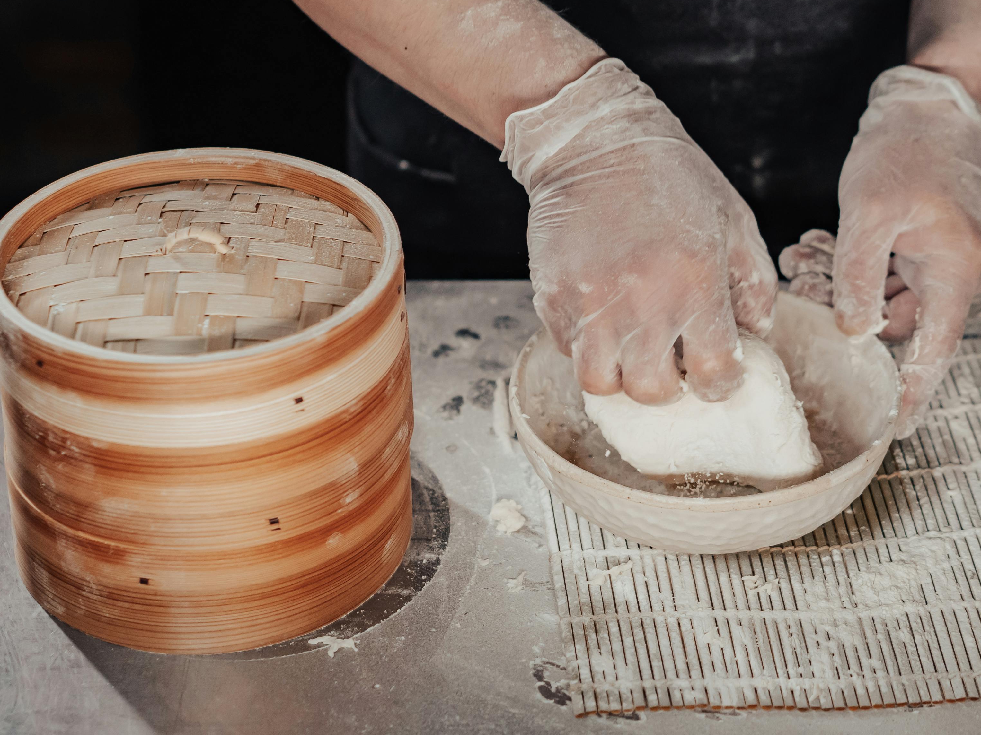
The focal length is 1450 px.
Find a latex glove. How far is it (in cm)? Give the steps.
Position in the image: (917, 222)
Opposite edges: (906, 435), (922, 68)
Size in the image = √((922 − 906)² + (435 − 68)²) = 367 px
True size ≈ 16.4 cm
Depth = focal length × true size / size in the image = 1450 × 16.4 / 367 = 64.8 cm
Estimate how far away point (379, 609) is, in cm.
56.7
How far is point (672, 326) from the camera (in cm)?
57.2
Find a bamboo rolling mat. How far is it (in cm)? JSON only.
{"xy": [885, 580], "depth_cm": 58.1}
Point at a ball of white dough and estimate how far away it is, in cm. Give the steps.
Position in the image: (718, 428)
Opposite edges: (602, 431), (807, 428)
Size in the image = √((807 − 602)² + (431 − 428)²) = 205 px
True size ≈ 8.3 cm
Depth = focal length × true size / size in the image = 1450 × 8.3 / 205 = 58.7 cm
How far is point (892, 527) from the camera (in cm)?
60.6
